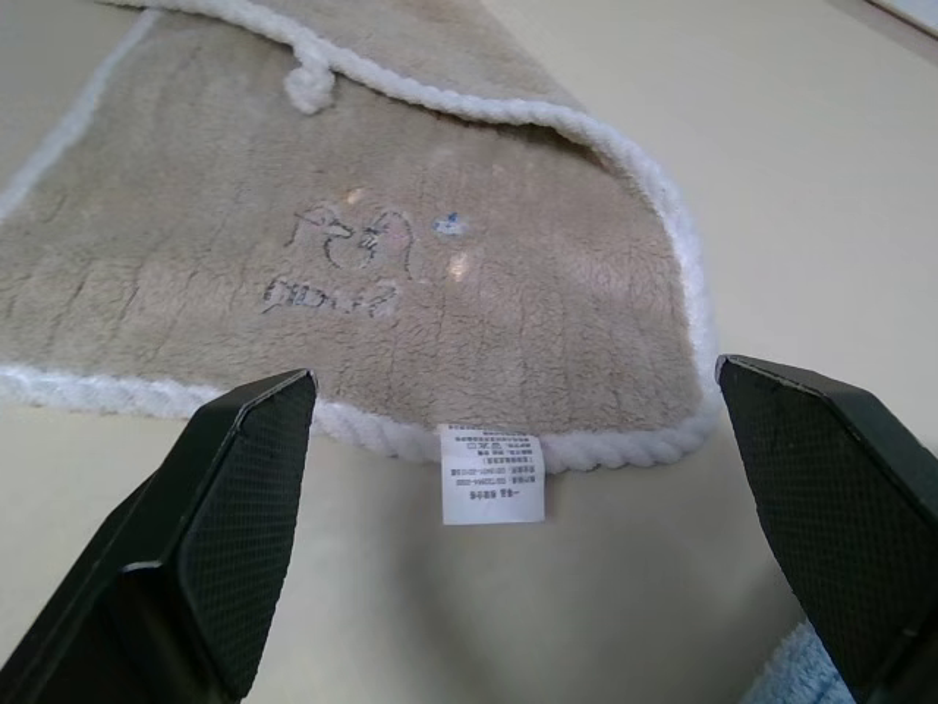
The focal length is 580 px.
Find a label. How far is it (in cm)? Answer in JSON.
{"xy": [493, 474], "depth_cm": 14.1}
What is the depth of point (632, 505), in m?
0.142
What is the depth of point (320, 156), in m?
0.200
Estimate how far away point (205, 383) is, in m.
0.145
